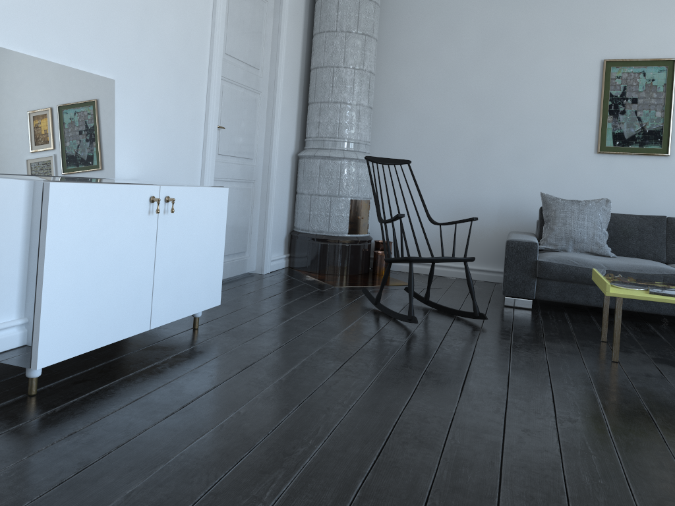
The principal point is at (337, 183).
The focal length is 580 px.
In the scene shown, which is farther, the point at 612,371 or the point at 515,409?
the point at 612,371

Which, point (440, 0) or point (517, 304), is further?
point (440, 0)

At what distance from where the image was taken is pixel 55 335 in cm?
195

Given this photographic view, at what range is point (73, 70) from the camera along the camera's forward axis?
2.68 m

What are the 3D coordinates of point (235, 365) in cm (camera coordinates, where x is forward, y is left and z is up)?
(244, 43, -76)

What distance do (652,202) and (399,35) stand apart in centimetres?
270

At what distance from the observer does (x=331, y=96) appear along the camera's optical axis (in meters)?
5.13

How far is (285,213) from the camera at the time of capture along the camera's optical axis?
5214mm

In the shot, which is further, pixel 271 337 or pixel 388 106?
pixel 388 106

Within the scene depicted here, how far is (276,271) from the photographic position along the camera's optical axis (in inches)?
197

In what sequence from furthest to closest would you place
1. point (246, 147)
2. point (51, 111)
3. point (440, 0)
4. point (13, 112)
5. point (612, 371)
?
point (440, 0) → point (246, 147) → point (612, 371) → point (51, 111) → point (13, 112)

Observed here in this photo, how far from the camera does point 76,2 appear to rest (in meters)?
2.68

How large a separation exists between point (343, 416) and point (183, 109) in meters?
2.24

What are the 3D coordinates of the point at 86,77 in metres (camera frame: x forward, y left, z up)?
(2.76, 1.19, 0.51)

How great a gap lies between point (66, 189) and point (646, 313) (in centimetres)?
404

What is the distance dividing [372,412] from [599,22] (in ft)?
14.2

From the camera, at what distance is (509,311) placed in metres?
3.99

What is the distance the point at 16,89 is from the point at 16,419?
4.26 feet

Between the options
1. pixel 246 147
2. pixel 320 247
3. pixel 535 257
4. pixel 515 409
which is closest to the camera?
pixel 515 409

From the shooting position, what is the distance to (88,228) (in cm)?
206

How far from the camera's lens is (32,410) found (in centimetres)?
186

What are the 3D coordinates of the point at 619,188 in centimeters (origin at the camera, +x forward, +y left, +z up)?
(498, -242, -4)

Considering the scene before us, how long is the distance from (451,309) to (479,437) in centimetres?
188
